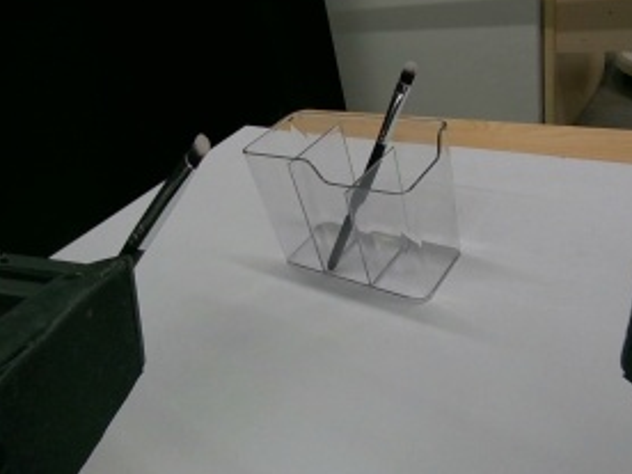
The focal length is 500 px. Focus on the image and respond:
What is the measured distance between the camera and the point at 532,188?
0.391 metres

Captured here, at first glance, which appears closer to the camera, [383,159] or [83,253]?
[383,159]

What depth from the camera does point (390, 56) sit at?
158.2cm

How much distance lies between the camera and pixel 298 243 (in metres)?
0.371

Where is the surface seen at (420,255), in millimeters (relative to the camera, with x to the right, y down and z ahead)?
(64, 11, 303)

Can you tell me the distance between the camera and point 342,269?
35.5 centimetres

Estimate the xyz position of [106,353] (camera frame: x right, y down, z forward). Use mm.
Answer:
(-33, 18, 79)

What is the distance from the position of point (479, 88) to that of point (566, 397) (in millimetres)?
1423

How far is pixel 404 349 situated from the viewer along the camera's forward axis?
29.7cm

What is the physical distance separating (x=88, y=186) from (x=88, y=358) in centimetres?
119.8

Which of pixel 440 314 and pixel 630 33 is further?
pixel 630 33

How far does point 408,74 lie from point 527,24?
1.244 metres

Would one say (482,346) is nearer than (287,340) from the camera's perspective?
Yes

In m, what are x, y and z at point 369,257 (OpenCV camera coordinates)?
(0.036, 0.014, 0.327)

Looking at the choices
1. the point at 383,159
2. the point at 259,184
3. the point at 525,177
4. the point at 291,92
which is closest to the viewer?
the point at 383,159

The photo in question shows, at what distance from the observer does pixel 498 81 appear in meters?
1.465

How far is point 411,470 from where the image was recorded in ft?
0.776

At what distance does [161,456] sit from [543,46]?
1444 millimetres

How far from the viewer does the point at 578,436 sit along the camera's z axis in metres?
0.227

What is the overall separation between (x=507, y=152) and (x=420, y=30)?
3.880 feet

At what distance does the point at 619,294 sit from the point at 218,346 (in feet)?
0.838

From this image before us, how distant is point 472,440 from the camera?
240 millimetres

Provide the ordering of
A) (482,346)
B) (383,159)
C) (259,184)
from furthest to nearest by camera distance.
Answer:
(259,184)
(383,159)
(482,346)
